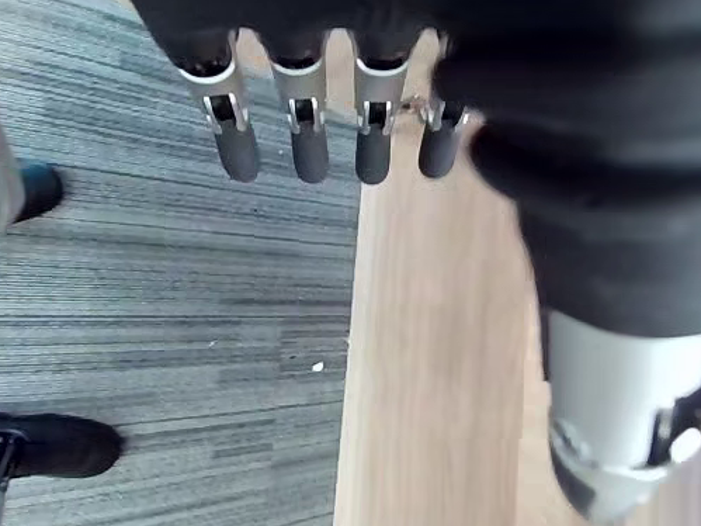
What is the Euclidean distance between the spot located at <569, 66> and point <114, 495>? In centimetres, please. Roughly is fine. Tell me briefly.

Approximately 68 cm.

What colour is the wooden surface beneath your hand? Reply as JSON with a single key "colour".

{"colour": "light tan"}

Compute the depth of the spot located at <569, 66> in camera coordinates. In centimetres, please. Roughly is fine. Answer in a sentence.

I'd say 3 cm.

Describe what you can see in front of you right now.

My mechanical hand fills the top and right of the view, with dark-tipped fingers pointing down and a large, blurry thumb-like part close to the camera. Below it is a pale wooden surface, and to the left of that is a striped carpet with small white specks on it. A couple of dark, rounded objects poke in from the left edge.

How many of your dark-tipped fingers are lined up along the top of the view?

Four fingers.

